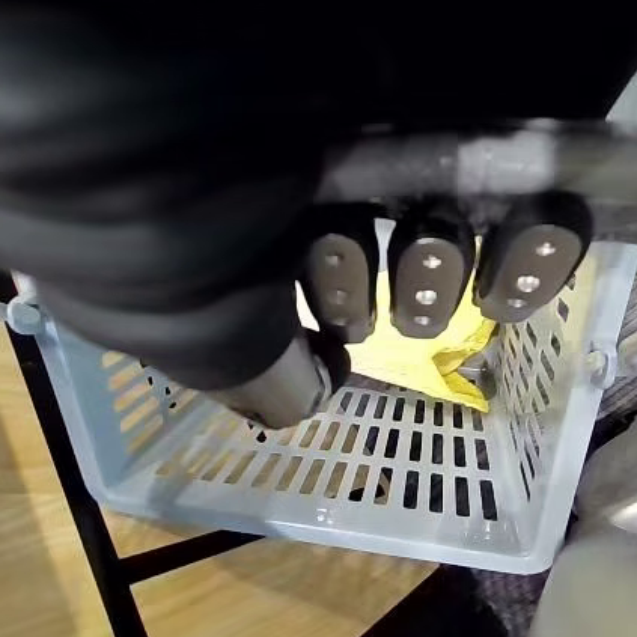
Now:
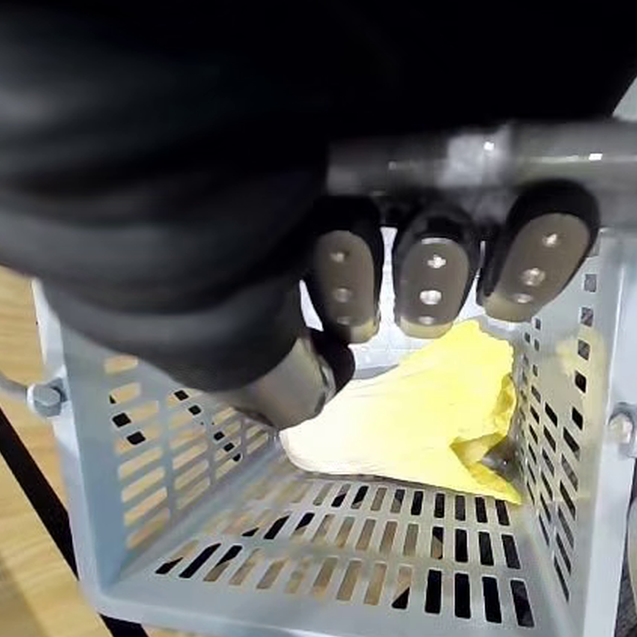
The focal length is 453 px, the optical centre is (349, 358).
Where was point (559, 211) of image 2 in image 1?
on the gripper
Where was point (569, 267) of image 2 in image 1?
on the gripper
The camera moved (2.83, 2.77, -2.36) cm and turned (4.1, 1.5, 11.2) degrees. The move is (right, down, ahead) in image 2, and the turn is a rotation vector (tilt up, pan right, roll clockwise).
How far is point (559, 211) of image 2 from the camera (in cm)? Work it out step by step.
In image 1: it moves with the camera, so can't triangulate
Depth ≈ 6.8 cm
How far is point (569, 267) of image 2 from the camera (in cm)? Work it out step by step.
In image 1: it moves with the camera, so can't triangulate
Depth ≈ 7.7 cm
